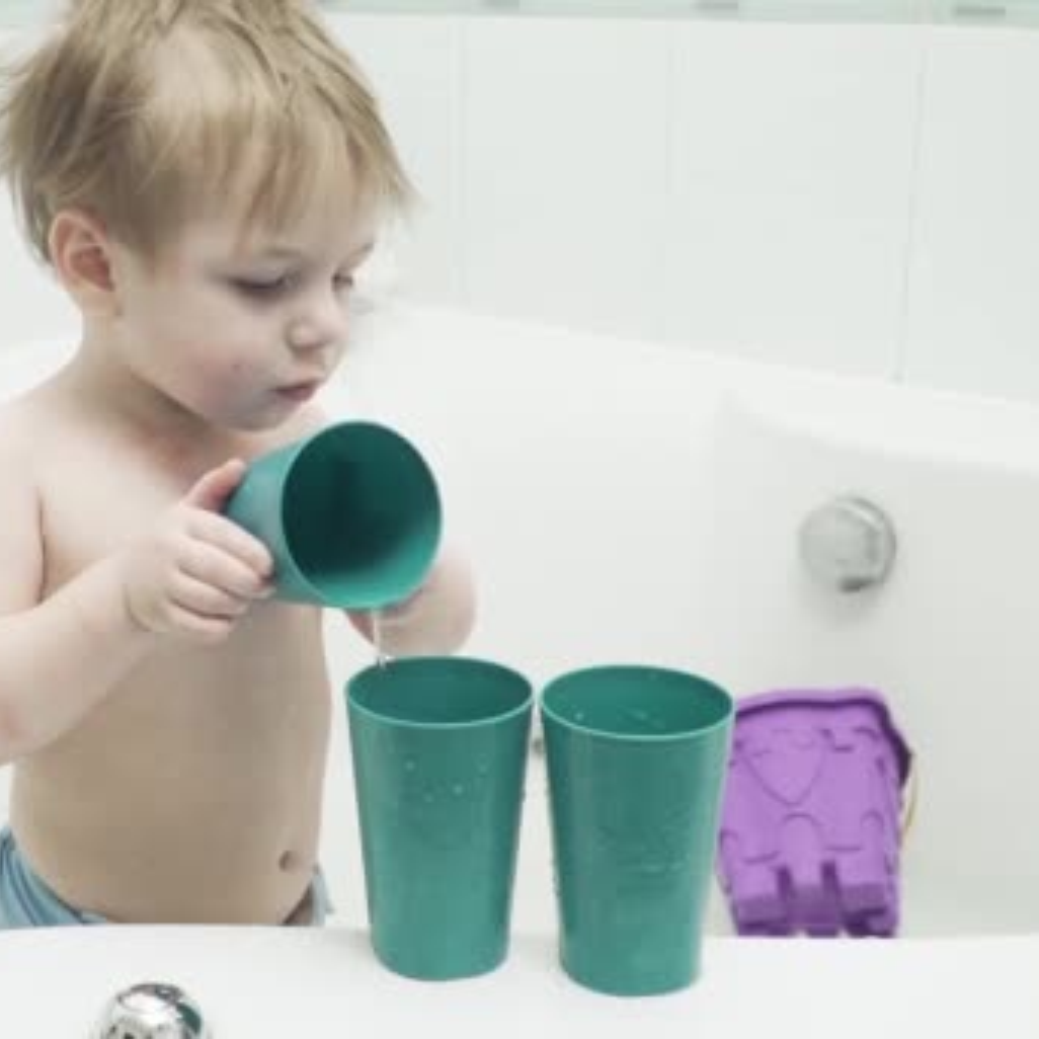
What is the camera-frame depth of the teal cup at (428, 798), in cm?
65.4
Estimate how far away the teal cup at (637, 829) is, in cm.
64.2
